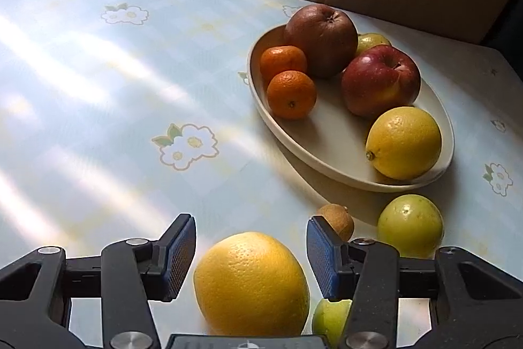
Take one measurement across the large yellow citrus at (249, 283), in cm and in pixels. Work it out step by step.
True size: about 5.1 cm
Edge pixels: (193, 284), (307, 283)
Apparent size = sqrt((307 - 193)^2 + (284 - 283)^2) = 114 px
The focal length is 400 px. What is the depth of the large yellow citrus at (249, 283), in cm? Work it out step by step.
Distance = focal length * true size / apparent size = 400 * 5.1 / 114 = 17.9 cm
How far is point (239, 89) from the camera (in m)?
0.328
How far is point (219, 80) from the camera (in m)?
0.330
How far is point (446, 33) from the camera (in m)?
0.568
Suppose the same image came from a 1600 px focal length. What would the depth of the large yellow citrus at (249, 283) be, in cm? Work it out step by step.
Distance = focal length * true size / apparent size = 1600 * 5.1 / 114 = 71.6 cm
